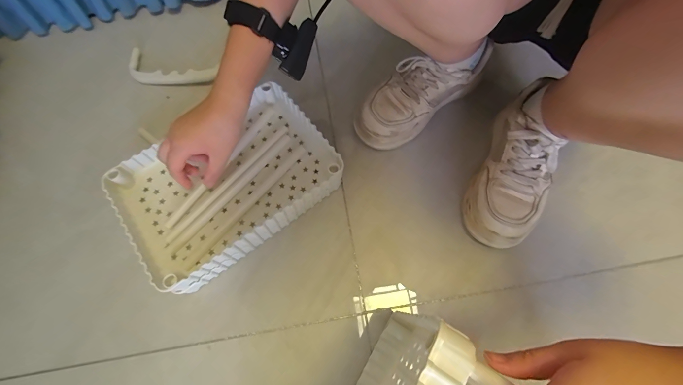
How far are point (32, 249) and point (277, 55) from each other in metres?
0.459

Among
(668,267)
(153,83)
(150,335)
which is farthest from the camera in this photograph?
(153,83)

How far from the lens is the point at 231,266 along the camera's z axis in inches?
16.23

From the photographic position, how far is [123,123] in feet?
1.684

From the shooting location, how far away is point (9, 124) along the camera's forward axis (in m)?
0.502

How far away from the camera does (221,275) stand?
0.407m

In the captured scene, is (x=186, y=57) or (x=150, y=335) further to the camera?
(x=186, y=57)

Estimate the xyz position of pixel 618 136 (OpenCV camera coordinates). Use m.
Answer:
(0.235, -0.047, 0.244)

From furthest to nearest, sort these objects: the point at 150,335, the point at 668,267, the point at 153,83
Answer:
the point at 153,83 > the point at 668,267 > the point at 150,335

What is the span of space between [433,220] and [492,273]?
4.31 inches

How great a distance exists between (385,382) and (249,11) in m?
0.473

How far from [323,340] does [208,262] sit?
182mm

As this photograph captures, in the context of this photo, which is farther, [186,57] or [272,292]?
[186,57]

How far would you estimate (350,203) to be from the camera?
449 mm

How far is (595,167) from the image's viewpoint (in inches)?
18.86

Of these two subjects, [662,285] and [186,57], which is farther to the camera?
[186,57]

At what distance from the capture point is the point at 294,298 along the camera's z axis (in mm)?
398

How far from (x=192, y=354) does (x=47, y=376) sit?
7.12 inches

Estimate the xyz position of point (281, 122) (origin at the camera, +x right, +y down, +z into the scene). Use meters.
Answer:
(-0.097, -0.113, 0.465)

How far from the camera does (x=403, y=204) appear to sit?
45.6 cm

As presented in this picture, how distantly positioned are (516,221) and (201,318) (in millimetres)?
445

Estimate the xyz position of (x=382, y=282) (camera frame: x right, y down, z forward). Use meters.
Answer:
(0.059, 0.130, 0.414)

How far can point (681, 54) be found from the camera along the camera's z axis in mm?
146
